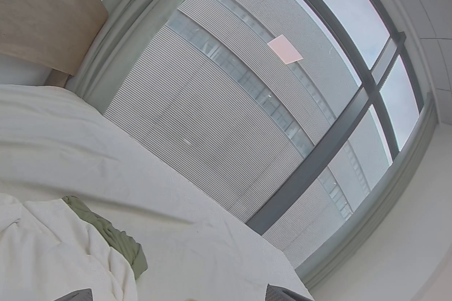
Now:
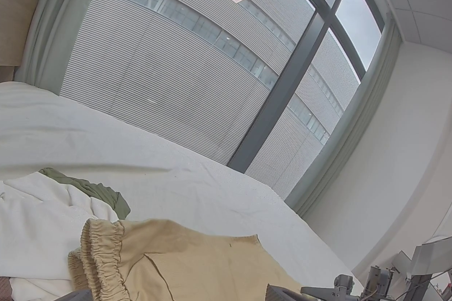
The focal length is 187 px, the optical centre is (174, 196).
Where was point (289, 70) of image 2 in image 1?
[326, 142]
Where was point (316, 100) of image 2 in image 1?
[345, 174]
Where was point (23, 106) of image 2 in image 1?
[65, 117]
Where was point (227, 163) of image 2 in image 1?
[247, 221]
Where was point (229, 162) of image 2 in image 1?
[249, 220]
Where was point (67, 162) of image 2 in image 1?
[94, 193]
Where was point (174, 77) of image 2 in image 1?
[215, 126]
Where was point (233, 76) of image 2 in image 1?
[271, 137]
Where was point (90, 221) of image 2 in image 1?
out of view
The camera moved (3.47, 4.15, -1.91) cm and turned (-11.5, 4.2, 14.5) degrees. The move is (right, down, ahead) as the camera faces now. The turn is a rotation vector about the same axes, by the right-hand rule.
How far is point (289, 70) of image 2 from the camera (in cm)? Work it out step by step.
In image 1: (326, 142)
Lens distortion: too large to triangulate
Depth ≈ 111.0 cm
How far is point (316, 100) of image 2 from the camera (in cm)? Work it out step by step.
In image 1: (345, 174)
Lens distortion: too large to triangulate
Depth ≈ 125.3 cm
